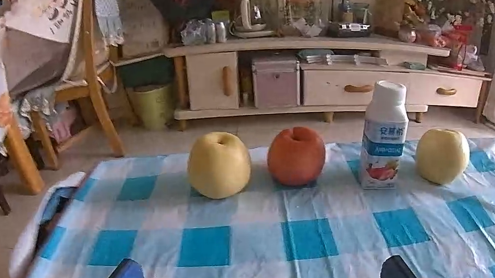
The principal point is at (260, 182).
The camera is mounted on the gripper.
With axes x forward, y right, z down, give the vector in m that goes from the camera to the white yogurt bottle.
(0.326, 0.139, -0.048)

